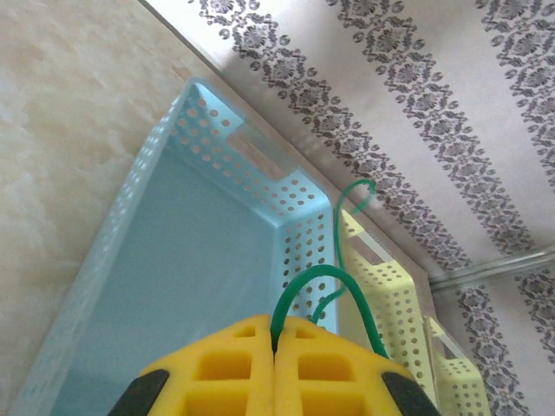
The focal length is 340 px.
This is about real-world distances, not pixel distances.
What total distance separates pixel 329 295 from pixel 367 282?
228 millimetres

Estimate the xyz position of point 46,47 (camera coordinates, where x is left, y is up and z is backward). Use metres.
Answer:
(0.194, 0.141, -0.291)

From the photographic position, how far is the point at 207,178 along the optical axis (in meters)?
0.371

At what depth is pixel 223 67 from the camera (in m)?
0.491

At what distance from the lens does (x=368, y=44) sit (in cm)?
45.6

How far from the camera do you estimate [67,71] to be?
0.974 feet

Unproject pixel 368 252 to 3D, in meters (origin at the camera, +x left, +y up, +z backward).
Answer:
(-0.144, -0.062, -0.508)

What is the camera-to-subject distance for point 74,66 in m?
0.305

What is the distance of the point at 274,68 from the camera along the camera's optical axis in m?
0.489

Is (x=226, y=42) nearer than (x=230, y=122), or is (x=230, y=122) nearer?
(x=230, y=122)

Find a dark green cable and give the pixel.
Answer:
(305, 276)

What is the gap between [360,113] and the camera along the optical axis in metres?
0.537

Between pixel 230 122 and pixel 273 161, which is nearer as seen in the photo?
pixel 230 122

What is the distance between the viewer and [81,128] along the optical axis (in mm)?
285

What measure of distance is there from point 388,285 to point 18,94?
504 millimetres

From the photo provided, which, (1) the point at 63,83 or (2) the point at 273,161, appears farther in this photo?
(2) the point at 273,161

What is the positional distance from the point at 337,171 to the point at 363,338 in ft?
0.962

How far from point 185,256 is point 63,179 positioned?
0.381 ft
